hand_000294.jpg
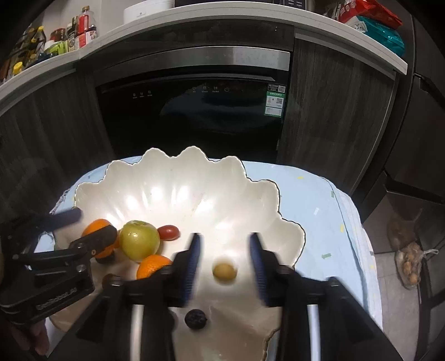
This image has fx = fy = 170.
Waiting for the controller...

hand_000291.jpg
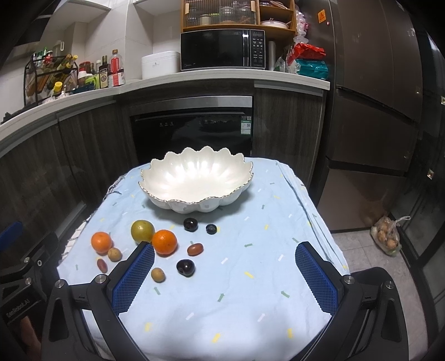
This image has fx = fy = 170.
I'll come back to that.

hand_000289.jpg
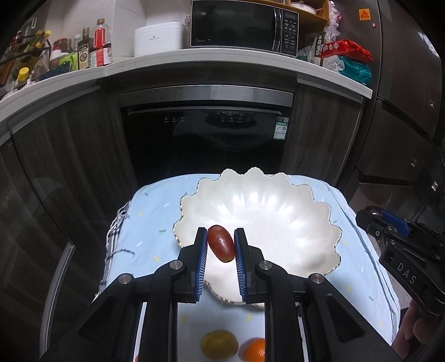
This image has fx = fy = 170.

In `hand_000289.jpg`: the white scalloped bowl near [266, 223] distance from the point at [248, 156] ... 33.2 cm
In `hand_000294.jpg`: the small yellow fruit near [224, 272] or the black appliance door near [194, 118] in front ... the small yellow fruit
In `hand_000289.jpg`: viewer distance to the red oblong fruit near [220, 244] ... 10.8 cm
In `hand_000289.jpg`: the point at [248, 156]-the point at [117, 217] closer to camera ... the point at [117, 217]
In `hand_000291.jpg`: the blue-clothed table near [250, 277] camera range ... 23.4 cm
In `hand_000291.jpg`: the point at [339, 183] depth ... 67.3 cm
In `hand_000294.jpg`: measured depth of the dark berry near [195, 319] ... 12.2 cm
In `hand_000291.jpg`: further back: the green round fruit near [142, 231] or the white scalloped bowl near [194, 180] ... the white scalloped bowl
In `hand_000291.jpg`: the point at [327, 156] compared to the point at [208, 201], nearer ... the point at [208, 201]
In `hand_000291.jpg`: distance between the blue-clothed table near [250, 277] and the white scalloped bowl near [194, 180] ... 31.0 cm
